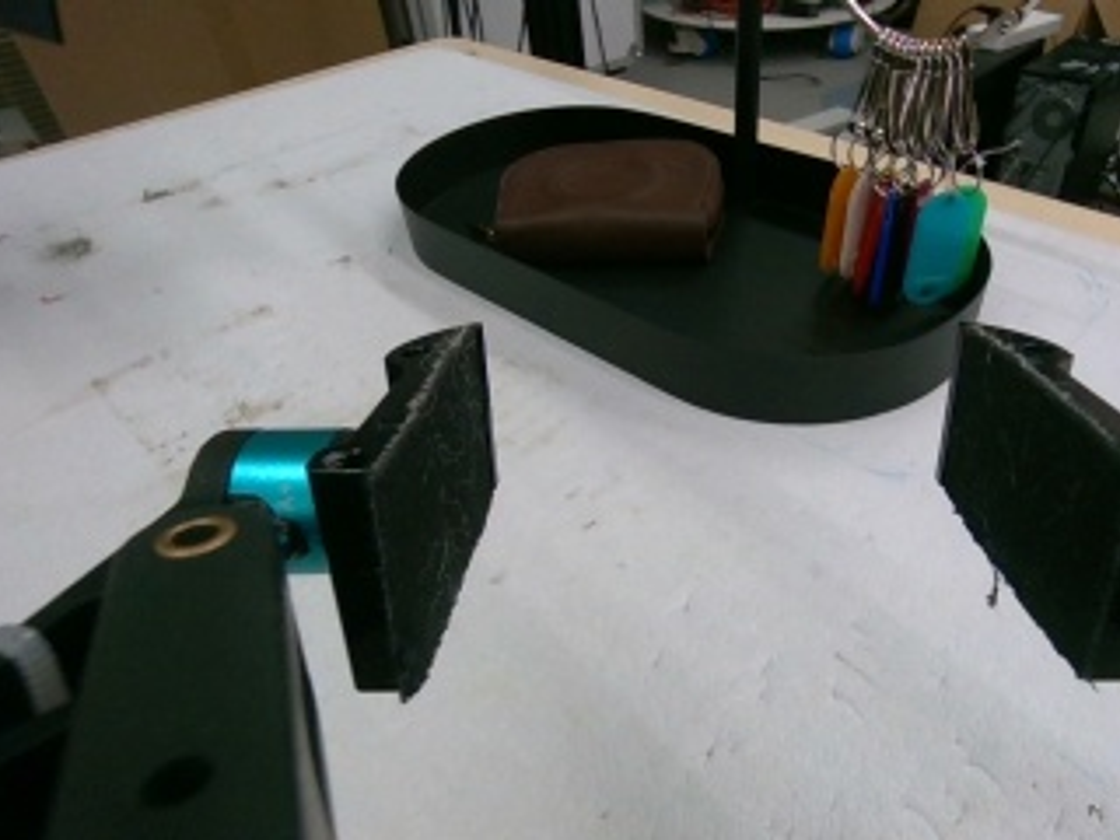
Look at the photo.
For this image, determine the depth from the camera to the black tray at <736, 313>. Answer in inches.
Looks like 12.7 in.
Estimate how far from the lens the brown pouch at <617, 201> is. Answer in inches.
Roughly 13.7 in from the viewpoint.
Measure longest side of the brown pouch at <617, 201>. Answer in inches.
That's around 4.1 in.
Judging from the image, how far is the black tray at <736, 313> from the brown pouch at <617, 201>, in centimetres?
The distance is about 7.9 cm.
